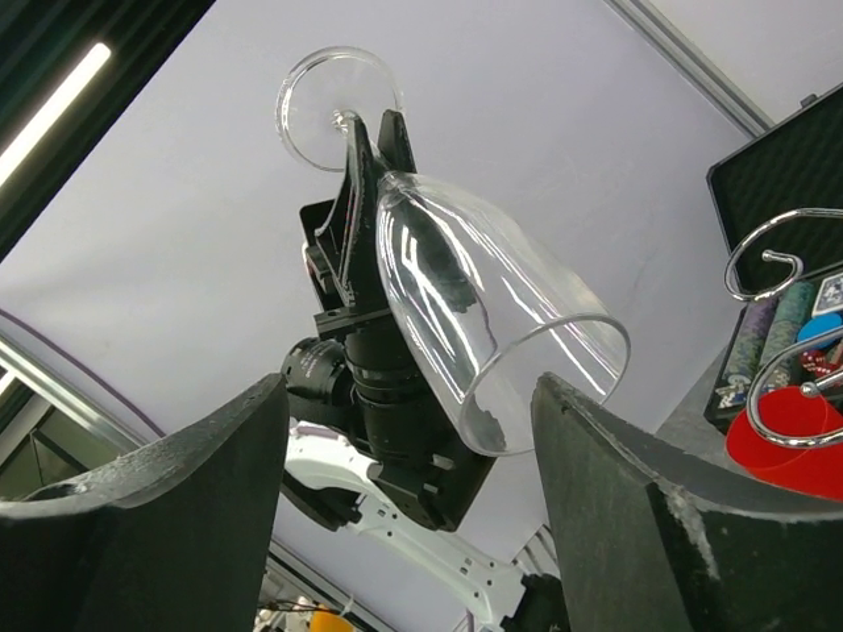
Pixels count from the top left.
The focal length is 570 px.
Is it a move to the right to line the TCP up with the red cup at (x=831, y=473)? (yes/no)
yes
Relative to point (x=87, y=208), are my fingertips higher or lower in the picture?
lower
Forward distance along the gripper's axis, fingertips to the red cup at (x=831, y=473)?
9.0 cm
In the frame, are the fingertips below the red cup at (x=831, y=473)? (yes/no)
no
